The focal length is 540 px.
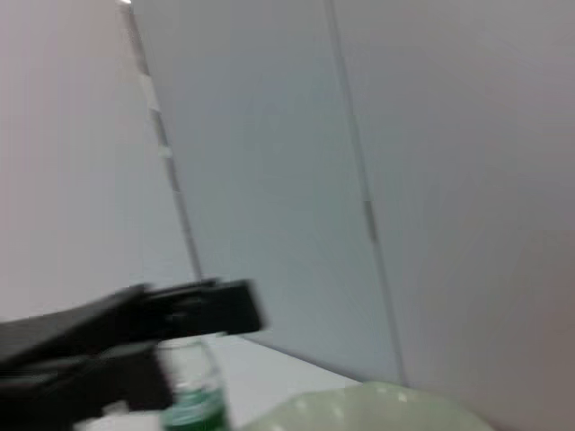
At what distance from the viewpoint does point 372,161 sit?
50.5 cm

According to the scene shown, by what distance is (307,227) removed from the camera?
2.004ft

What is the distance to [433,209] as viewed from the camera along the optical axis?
0.47 meters

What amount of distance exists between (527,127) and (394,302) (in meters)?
0.22

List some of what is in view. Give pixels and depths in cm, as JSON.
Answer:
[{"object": "fruit plate", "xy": [387, 409], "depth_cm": 46.4}, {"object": "bottle", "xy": [191, 395], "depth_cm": 43.7}]

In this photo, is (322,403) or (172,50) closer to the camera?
(322,403)

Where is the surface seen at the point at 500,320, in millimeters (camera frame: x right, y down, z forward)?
(171, 85, 452)

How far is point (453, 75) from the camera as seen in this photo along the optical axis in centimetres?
41.7

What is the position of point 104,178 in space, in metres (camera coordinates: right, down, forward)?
(-0.272, -0.056, 0.787)

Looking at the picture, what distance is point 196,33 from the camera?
65.7cm

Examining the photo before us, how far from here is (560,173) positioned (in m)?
0.38

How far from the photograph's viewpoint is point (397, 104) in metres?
0.47

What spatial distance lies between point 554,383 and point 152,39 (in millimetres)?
623

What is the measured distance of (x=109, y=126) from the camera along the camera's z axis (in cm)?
78.6

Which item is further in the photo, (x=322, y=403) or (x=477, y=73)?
(x=322, y=403)

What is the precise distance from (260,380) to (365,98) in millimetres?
358

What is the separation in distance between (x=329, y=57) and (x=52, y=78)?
428mm

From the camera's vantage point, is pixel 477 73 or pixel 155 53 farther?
pixel 155 53
